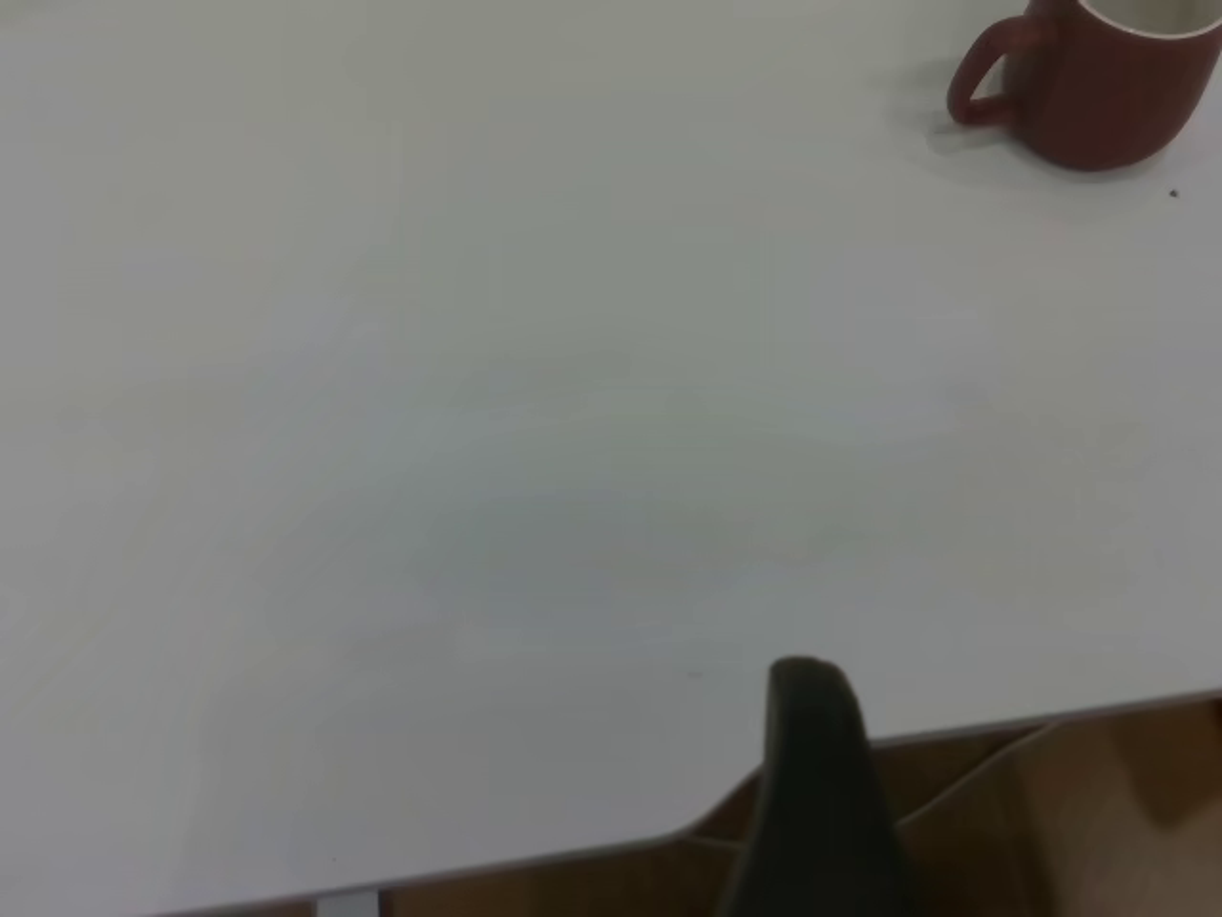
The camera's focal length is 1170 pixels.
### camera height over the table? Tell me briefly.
The camera is at 46cm.

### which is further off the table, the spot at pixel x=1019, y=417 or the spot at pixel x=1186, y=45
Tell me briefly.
It's the spot at pixel x=1186, y=45.

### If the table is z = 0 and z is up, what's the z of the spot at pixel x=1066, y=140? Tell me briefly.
It's 2cm up.

